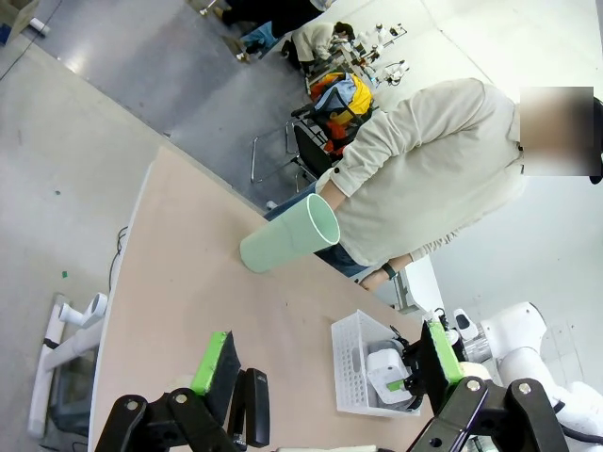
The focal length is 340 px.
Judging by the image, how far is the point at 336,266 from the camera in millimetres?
1051

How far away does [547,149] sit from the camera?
25.22 inches

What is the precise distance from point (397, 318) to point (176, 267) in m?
0.823

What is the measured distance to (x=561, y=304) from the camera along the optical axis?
264.2cm

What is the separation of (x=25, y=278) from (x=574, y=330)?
4039mm

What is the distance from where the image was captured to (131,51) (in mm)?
1842

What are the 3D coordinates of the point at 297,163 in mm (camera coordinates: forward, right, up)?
(3097, -50, 626)

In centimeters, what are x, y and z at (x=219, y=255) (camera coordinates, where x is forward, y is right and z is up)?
(54.0, -13.5, -3.9)

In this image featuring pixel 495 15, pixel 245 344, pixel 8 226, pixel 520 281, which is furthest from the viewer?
pixel 495 15

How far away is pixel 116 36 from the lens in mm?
1757

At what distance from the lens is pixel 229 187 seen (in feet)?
7.064

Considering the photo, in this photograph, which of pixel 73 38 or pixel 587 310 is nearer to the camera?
pixel 73 38

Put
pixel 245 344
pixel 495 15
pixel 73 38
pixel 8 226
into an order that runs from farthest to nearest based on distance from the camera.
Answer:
pixel 495 15 > pixel 73 38 > pixel 8 226 > pixel 245 344

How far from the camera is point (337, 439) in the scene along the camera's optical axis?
22.42 inches

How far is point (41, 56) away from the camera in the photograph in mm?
1226

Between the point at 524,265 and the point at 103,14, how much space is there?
14.021ft

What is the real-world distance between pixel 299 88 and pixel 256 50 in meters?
1.096

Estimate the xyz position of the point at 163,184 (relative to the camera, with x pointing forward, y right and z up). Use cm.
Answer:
(49.8, -21.6, 7.4)

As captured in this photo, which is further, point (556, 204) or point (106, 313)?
point (556, 204)

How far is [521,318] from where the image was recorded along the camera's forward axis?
22.50 inches

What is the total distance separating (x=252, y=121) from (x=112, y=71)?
132.1cm

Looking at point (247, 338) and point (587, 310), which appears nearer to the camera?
point (247, 338)

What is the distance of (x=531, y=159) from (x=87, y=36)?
2.297 m
